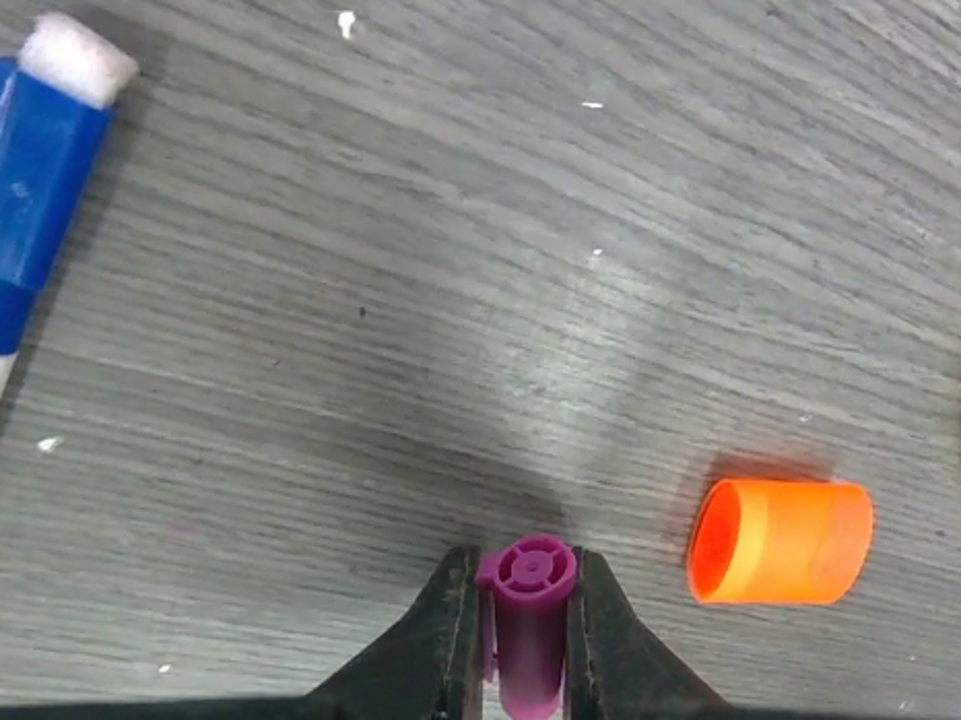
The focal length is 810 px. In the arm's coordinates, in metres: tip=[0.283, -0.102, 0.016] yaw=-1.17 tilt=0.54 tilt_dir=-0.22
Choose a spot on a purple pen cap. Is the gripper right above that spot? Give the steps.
Purple pen cap: at (524, 580)
Going straight down, the gripper lands at: (510, 557)
Error right in the image ≈ -0.007 m
Error up in the image ≈ 0.013 m (measured parallel to the ground, though from here the point appears below the landing spot)
Image right, in the arm's axes = (cos(yaw), sin(yaw)) = (cos(-1.17), sin(-1.17)) = (0.390, -0.921)
Image up, in the arm's axes = (-sin(yaw), cos(yaw)) = (0.921, 0.390)
Move = error right × image right + error up × image up = -0.007 × (0.390, -0.921) + 0.013 × (0.921, 0.390) = (0.009, 0.012) m
Target = tip + move = (0.283, -0.102) + (0.009, 0.012) = (0.292, -0.090) m
Distance to move = √(0.009² + 0.012²) = 0.015 m
Lined up (within 0.02 m)? 0.015 < 0.02, so yes
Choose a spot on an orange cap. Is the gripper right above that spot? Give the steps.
Orange cap: at (772, 543)
Going straight down, the gripper lands at: (510, 557)
Error right in the image ≈ 0.046 m
Error up in the image ≈ 0.003 m
Image right, in the arm's axes = (cos(yaw), sin(yaw)) = (cos(-1.17), sin(-1.17)) = (0.390, -0.921)
Image up, in the arm's axes = (-sin(yaw), cos(yaw)) = (0.921, 0.390)
Move = error right × image right + error up × image up = 0.046 × (0.390, -0.921) + 0.003 × (0.921, 0.390) = (0.021, -0.041) m
Target = tip + move = (0.283, -0.102) + (0.021, -0.041) = (0.304, -0.143) m
Distance to move = √(0.021² + (-0.041)²) = 0.046 m
Lined up (within 0.02 m)? 0.046 ≥ 0.02, so no
